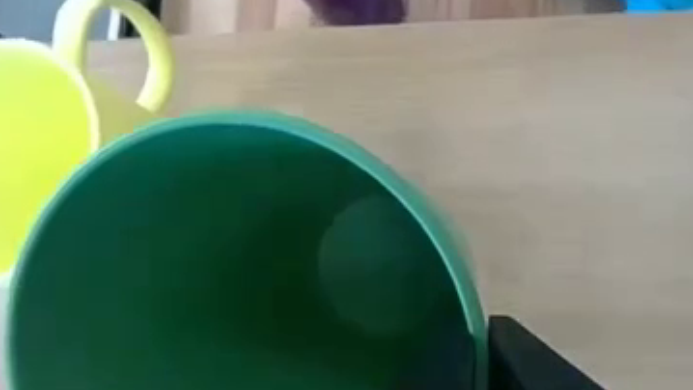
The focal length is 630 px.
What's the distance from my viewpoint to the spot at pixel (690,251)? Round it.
23 cm
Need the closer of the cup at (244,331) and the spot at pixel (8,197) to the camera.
the cup at (244,331)
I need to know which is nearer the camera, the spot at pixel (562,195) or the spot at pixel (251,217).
the spot at pixel (251,217)
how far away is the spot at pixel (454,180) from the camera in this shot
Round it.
27 cm
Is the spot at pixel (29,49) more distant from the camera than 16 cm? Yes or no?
yes
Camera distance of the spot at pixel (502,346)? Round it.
9 cm
